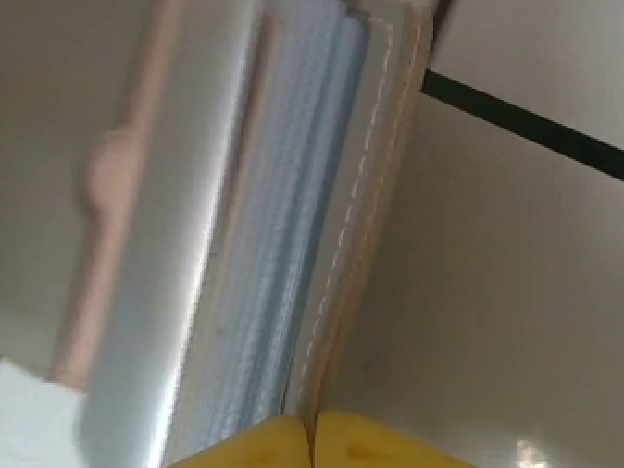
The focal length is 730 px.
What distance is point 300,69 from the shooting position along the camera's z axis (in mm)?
96

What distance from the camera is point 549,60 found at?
0.359ft

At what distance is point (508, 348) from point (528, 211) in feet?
0.070

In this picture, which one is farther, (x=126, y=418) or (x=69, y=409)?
(x=69, y=409)

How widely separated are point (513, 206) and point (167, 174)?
0.174ft

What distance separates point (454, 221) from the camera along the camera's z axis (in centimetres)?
12.0

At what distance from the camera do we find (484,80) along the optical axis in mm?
116

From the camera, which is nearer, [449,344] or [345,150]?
[345,150]

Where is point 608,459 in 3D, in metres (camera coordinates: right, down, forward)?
(0.042, 0.032, 0.106)

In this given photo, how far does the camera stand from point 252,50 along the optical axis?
100 mm

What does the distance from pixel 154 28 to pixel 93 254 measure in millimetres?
36

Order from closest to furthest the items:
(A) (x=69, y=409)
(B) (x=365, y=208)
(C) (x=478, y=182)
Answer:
1. (B) (x=365, y=208)
2. (C) (x=478, y=182)
3. (A) (x=69, y=409)

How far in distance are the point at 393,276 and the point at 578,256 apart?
0.032 m

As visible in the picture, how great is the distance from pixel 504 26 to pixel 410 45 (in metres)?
0.026

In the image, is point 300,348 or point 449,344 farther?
point 449,344

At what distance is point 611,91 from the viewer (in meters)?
0.104

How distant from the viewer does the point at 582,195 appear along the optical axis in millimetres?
107

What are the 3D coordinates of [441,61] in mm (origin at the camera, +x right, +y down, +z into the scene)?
(22, -29, 121)

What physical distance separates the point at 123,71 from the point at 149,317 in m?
0.039

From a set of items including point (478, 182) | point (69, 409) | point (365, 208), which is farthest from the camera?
point (69, 409)

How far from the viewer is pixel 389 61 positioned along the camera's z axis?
9.3 centimetres

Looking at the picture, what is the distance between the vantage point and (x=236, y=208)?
0.098 meters

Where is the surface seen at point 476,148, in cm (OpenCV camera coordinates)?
(2.6, -1.4, 11.7)
